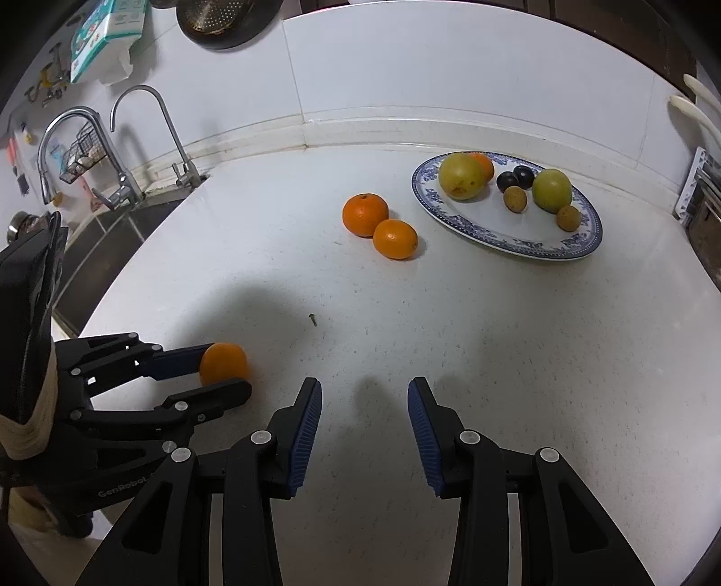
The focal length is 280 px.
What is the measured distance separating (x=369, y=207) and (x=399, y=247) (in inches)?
1.85

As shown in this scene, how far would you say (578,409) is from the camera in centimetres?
12.5

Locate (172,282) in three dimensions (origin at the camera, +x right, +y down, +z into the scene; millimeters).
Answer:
(-202, -28, 238)

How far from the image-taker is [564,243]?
0.647ft

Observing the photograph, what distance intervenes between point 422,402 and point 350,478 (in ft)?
0.215

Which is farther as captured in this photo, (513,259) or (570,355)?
(513,259)

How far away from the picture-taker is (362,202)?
218 mm

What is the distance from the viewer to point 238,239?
0.264 m

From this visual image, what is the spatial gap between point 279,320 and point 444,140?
35.3 cm

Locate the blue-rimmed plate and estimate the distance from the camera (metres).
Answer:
(581, 250), 0.184 metres

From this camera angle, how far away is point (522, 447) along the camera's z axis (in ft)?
0.397

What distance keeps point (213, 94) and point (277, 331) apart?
1.649ft

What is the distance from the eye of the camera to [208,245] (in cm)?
26.7

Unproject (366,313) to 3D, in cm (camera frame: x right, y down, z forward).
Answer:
(0.0, 0.3, 18.8)

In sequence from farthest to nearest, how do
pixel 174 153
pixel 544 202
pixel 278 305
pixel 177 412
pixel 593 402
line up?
pixel 174 153
pixel 544 202
pixel 278 305
pixel 593 402
pixel 177 412

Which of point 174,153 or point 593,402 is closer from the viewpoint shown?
point 593,402

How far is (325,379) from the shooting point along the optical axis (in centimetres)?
16.1

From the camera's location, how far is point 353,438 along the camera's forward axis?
0.454 feet
